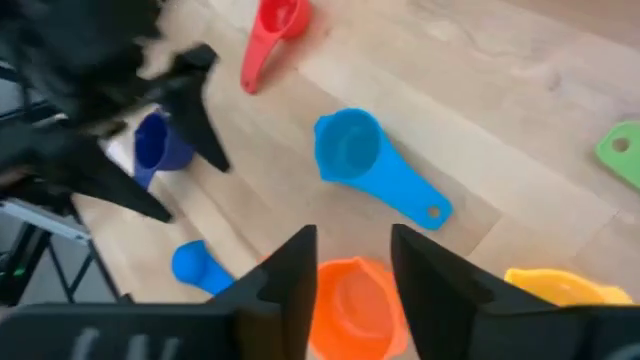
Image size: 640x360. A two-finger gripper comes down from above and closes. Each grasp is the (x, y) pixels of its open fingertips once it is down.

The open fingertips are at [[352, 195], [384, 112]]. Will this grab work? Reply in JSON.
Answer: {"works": true}

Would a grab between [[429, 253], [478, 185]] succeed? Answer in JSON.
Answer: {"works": false, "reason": "slips"}

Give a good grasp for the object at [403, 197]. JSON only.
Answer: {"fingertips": [[367, 203], [403, 122]]}

